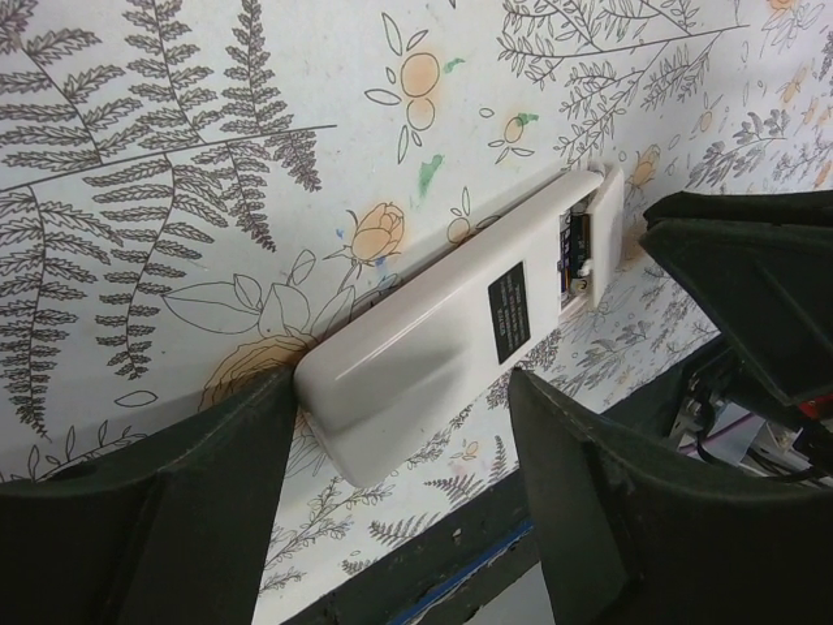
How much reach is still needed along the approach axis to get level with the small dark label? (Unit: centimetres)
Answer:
3.2 centimetres forward.
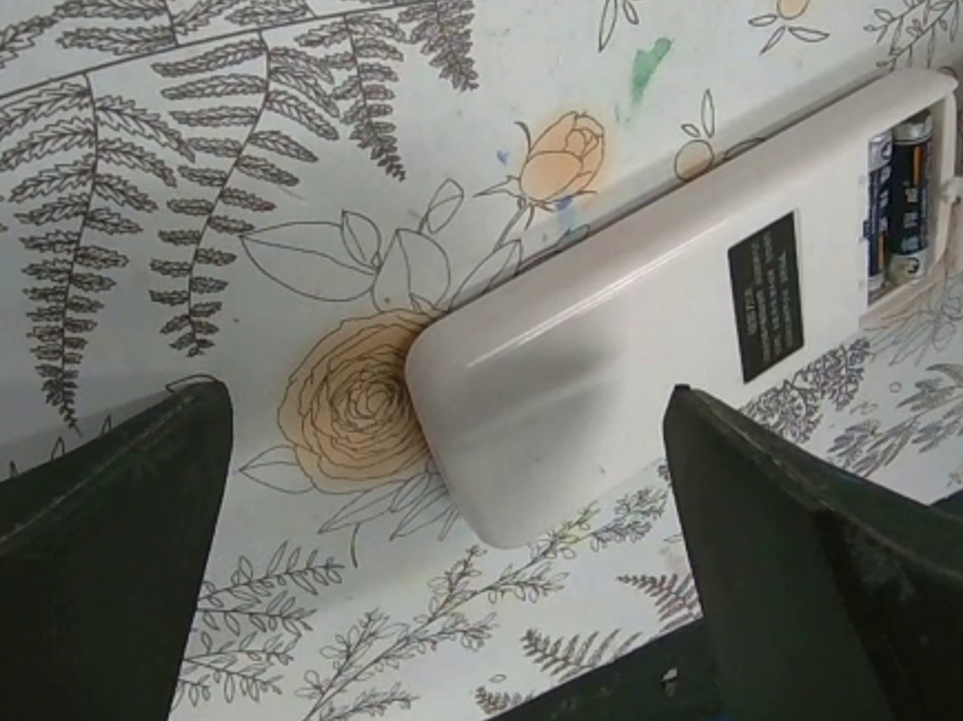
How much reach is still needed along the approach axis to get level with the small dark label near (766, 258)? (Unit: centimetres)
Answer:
3.5 centimetres forward.
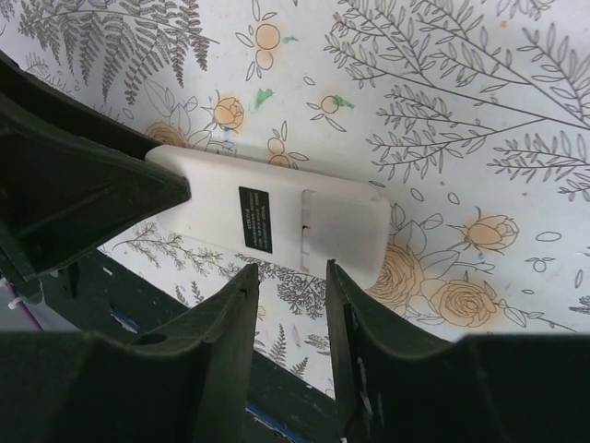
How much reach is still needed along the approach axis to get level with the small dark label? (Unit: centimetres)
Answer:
4.5 centimetres forward.
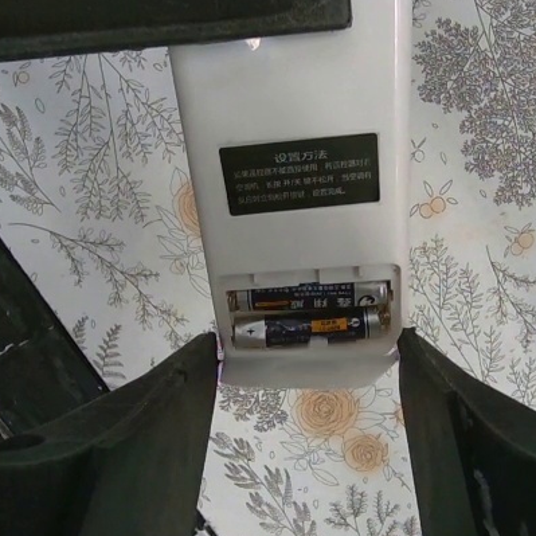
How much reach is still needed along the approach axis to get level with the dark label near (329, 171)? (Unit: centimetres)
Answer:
1.8 centimetres forward.
